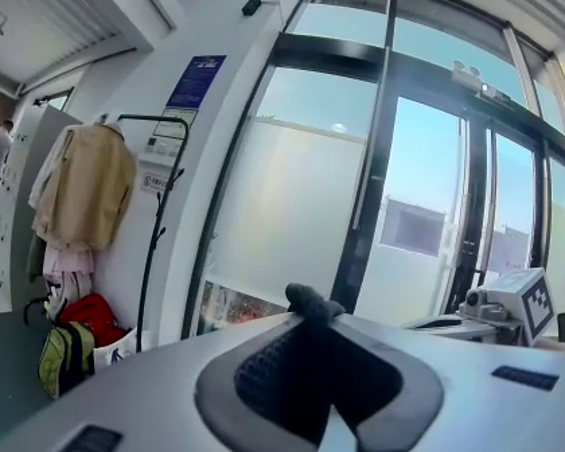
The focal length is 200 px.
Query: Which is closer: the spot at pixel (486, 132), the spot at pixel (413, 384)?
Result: the spot at pixel (413, 384)
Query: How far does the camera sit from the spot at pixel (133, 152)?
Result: approximately 123.1 centimeters
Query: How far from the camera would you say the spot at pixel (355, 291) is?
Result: approximately 119.2 centimeters
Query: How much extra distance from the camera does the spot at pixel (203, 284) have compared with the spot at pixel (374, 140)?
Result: approximately 25.6 centimeters
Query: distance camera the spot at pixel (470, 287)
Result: approximately 103.6 centimeters
